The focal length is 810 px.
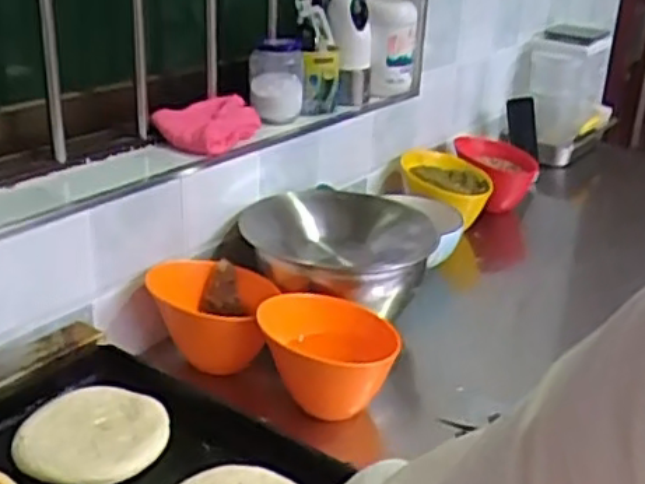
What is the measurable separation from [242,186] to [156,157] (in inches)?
7.21

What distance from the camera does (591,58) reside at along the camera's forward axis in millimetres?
1888

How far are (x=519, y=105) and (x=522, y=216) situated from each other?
0.306 meters

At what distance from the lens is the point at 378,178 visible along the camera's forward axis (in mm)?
1469

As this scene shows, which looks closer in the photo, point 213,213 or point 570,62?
point 213,213

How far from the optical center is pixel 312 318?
98.5 centimetres

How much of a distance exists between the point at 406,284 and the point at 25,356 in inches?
19.86

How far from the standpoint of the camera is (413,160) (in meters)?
1.488

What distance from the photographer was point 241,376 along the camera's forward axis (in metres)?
1.036

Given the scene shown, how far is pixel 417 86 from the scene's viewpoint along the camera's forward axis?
1564 mm

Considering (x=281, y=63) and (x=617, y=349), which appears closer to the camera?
(x=617, y=349)

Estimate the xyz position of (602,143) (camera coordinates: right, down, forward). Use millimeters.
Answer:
(685, -241, 1957)

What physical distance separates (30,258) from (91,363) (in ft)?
0.738

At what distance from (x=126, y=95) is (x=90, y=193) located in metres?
0.240

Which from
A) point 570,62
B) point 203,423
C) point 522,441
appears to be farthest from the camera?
point 570,62

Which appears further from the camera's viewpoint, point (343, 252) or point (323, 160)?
point (323, 160)

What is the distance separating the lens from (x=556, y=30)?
2069mm

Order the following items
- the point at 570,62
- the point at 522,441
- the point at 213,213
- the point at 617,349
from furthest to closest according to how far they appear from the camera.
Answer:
the point at 570,62 → the point at 213,213 → the point at 522,441 → the point at 617,349

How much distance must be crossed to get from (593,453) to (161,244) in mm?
860

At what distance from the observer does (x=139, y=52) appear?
3.521 feet

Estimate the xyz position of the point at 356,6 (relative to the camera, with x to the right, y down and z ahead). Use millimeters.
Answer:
(60, -422, 1443)

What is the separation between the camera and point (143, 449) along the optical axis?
68.4 centimetres

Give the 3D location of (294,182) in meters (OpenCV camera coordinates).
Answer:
(-0.047, -0.101, 1.365)
